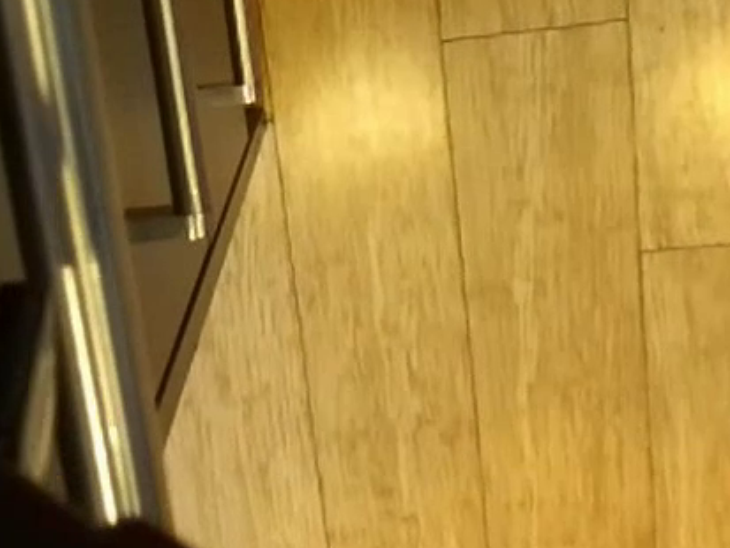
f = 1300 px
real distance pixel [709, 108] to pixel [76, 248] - 0.896 m
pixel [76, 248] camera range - 0.175 m
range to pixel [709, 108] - 1.014 m
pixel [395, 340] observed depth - 1.073 m
